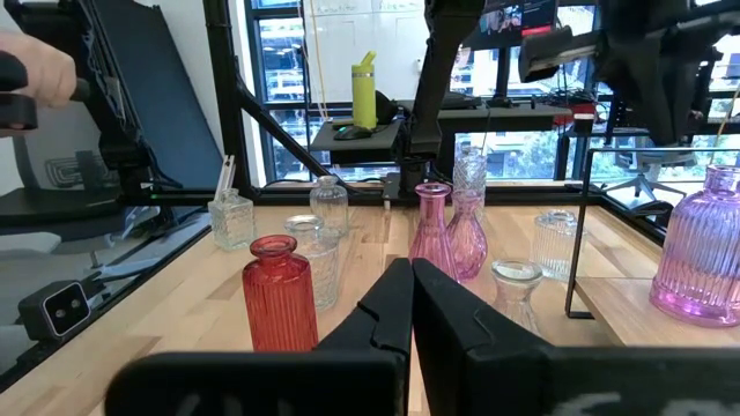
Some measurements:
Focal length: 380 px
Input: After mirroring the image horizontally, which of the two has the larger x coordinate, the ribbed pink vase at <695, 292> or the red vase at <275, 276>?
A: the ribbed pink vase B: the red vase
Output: B
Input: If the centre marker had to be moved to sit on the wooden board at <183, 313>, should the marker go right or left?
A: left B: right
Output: A
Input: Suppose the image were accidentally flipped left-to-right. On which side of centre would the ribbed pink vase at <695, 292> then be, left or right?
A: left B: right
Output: A
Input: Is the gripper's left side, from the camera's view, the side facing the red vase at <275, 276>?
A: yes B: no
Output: A
